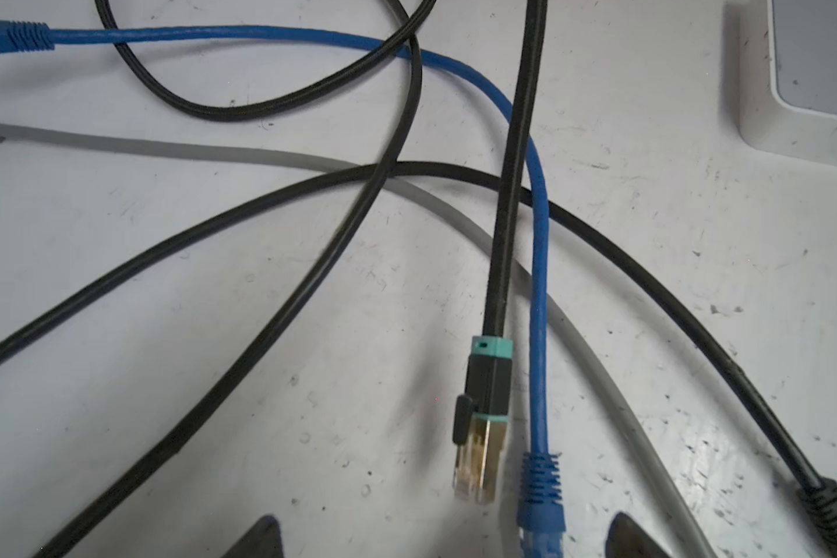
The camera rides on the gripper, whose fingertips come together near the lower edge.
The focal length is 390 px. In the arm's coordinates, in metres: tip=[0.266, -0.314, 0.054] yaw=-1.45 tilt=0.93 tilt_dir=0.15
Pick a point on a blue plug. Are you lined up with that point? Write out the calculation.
Blue plug: pixel (540, 547)
Where the gripper would land, going straight down: (441, 529)
Gap right in the picture ≈ 0.032 m
Gap up in the picture ≈ -0.005 m
Picture right, in the arm's axes = (cos(yaw), sin(yaw)) = (cos(-1.45), sin(-1.45)) = (0.121, -0.993)
Picture up, in the arm's axes = (-sin(yaw), cos(yaw)) = (0.993, 0.121)
Move = gap right × picture right + gap up × picture up = 0.032 × (0.121, -0.993) + (-0.005) × (0.993, 0.121) = (-0.001, -0.032) m
New position = tip + move = (0.266, -0.314) + (-0.001, -0.032) = (0.265, -0.346) m
Distance to move = √((-0.001)² + (-0.032)²) = 0.032 m
Lined up (within 0.02 m)? 0.032 ≥ 0.02, so no
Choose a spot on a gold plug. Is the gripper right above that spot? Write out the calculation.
Gold plug: pixel (479, 449)
Where the gripper would land, going straight down: (441, 529)
Gap right in the picture ≈ 0.011 m
Gap up in the picture ≈ 0.018 m
Picture right, in the arm's axes = (cos(yaw), sin(yaw)) = (cos(-1.45), sin(-1.45)) = (0.121, -0.993)
Picture up, in the arm's axes = (-sin(yaw), cos(yaw)) = (0.993, 0.121)
Move = gap right × picture right + gap up × picture up = 0.011 × (0.121, -0.993) + 0.018 × (0.993, 0.121) = (0.019, -0.009) m
New position = tip + move = (0.266, -0.314) + (0.019, -0.009) = (0.285, -0.323) m
Distance to move = √(0.019² + (-0.009)²) = 0.021 m
Lined up (within 0.02 m)? 0.021 ≥ 0.02, so no
